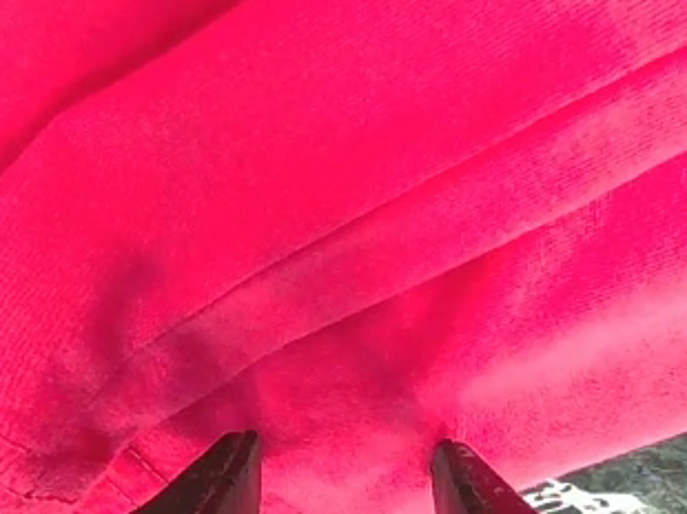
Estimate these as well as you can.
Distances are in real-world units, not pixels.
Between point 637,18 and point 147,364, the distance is 0.083 meters.
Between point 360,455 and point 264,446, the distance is 0.017 meters.
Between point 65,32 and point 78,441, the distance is 0.062 meters.
